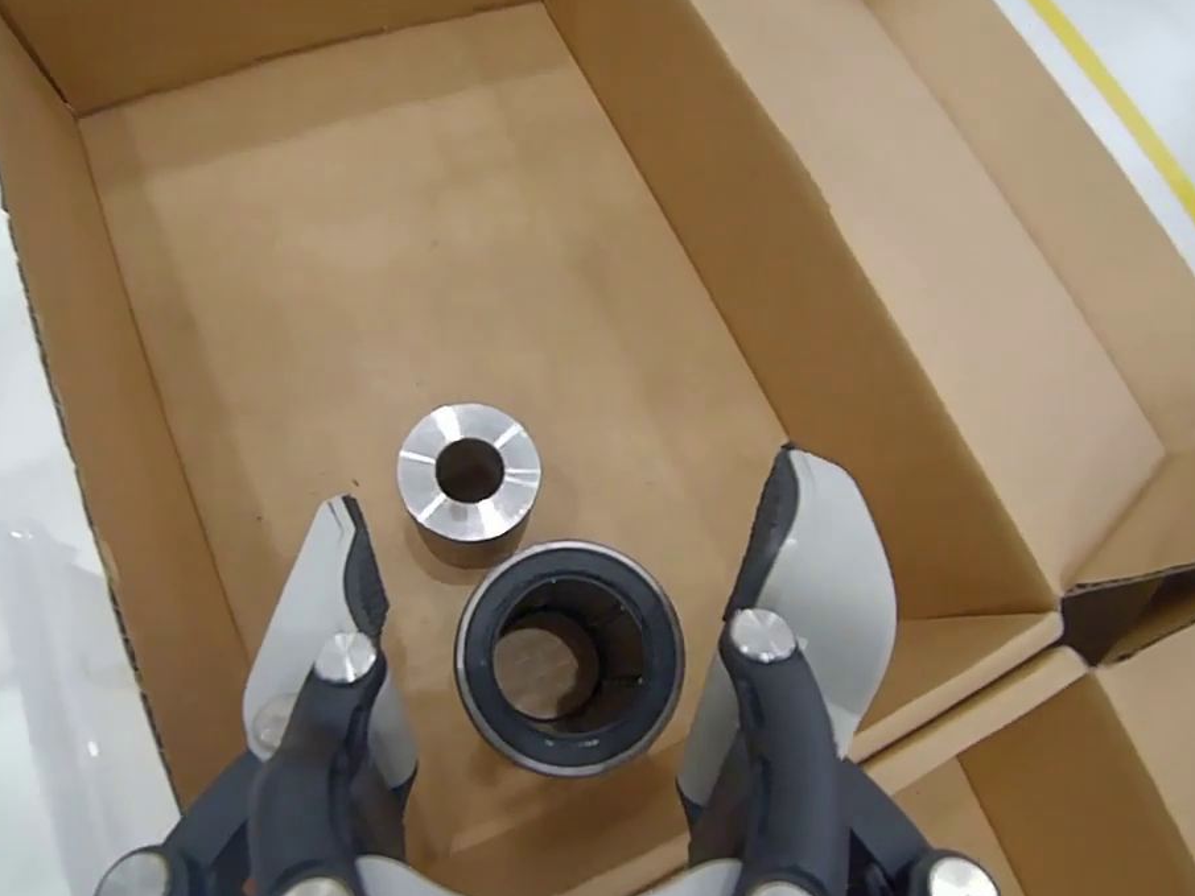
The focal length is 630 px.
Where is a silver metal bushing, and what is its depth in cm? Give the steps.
Pixel: (512, 457)
Endpoints: (410, 430), (525, 521)
Apparent span = √((525 − 410)² + (521 − 430)²) = 147 px
True span ≈ 3.8 cm
Depth = focal length × true span ÷ apparent span = 630 × 3.8 ÷ 147 = 16.3 cm
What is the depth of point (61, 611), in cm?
19.4
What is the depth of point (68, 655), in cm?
19.1
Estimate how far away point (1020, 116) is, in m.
0.308
